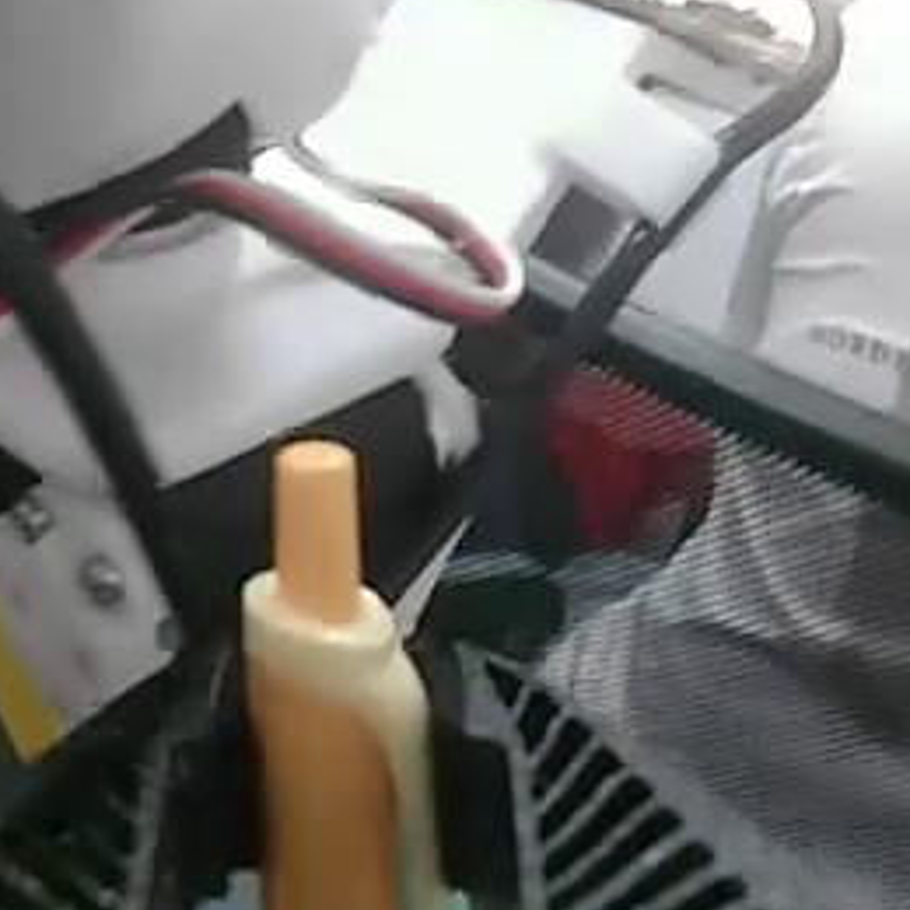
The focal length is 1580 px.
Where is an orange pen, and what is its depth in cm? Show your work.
Position in the image: (327, 908)
Edges: (262, 886), (437, 876)
Apparent size = √((437 − 262)² + (886 − 876)²) = 175 px
Actual size ≈ 1.4 cm
Depth = focal length × actual size ÷ apparent size = 1580 × 1.4 ÷ 175 = 12.6 cm
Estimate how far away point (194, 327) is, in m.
0.160
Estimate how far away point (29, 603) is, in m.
0.165
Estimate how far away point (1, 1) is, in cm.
13.8
